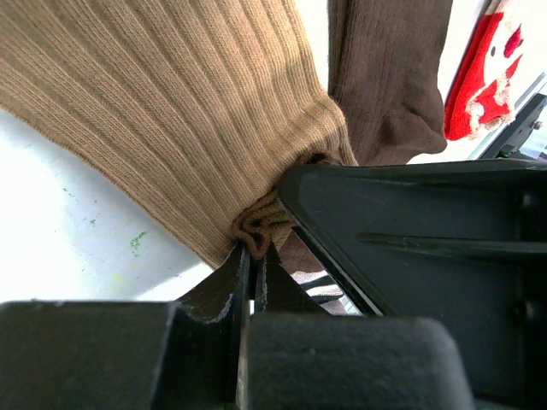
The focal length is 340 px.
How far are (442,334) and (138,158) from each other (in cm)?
8.9

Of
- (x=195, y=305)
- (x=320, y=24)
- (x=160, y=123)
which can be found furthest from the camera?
(x=320, y=24)

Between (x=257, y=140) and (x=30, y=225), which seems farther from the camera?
(x=257, y=140)

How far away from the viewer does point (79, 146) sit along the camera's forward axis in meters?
0.09

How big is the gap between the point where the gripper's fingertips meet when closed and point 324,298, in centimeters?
8.5

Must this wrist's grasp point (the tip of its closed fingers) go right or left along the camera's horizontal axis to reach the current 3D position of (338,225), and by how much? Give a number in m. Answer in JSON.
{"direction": "right", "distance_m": 0.027}

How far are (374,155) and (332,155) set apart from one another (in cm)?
5.7

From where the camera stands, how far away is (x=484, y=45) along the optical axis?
19.6 cm

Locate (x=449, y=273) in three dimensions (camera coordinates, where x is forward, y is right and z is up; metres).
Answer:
(0.096, 0.052, -0.019)

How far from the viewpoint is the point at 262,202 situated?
13.3 cm

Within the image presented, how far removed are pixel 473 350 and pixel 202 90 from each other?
0.10 meters

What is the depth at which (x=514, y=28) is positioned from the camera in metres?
0.20

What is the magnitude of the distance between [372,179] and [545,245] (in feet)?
0.16

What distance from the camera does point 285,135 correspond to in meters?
0.12

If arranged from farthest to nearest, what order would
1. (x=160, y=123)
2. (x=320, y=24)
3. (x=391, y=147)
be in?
1. (x=391, y=147)
2. (x=320, y=24)
3. (x=160, y=123)

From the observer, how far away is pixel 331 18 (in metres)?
0.12

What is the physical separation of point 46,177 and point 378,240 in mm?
94

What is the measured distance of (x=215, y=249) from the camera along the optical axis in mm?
133

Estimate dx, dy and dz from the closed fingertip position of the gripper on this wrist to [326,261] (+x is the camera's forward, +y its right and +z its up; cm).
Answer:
(-1.2, 2.8, -0.5)

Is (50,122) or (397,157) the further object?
(397,157)

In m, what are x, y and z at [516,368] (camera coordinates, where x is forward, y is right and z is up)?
(0.084, 0.062, -0.041)

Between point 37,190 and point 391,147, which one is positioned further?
point 391,147

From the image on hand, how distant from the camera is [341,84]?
13.5 centimetres

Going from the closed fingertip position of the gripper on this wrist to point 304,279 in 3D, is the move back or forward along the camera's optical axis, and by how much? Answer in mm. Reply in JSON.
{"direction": "forward", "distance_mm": 44}

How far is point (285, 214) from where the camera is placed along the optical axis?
0.455 feet

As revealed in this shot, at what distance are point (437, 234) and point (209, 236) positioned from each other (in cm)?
7.9

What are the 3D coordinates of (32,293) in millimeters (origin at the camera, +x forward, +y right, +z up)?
(99, -72, -26)
